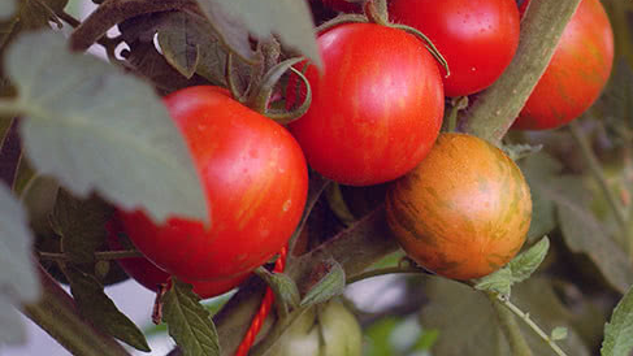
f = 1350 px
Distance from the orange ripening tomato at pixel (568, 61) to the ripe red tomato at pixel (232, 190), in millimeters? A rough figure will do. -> 139
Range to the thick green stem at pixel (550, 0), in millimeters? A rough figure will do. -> 440
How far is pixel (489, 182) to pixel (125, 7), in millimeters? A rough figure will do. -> 120
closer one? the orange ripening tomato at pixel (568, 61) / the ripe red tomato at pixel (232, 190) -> ripe red tomato
